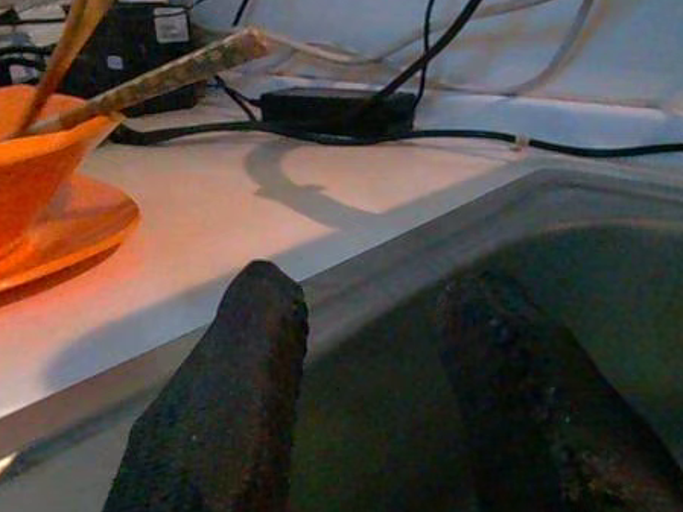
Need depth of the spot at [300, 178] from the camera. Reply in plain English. 40.6 centimetres.
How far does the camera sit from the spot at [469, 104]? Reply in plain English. Depth: 47.6 centimetres.
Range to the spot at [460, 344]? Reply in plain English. The depth is 9.5 centimetres.
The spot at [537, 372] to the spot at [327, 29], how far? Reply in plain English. Estimated: 52.4 centimetres.
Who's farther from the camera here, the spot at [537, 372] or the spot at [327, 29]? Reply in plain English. That would be the spot at [327, 29].
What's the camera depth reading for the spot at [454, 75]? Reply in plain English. Around 48.3 centimetres.
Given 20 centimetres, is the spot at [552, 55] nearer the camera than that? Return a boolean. false
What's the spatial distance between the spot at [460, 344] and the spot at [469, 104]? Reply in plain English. Close to 41.2 centimetres.
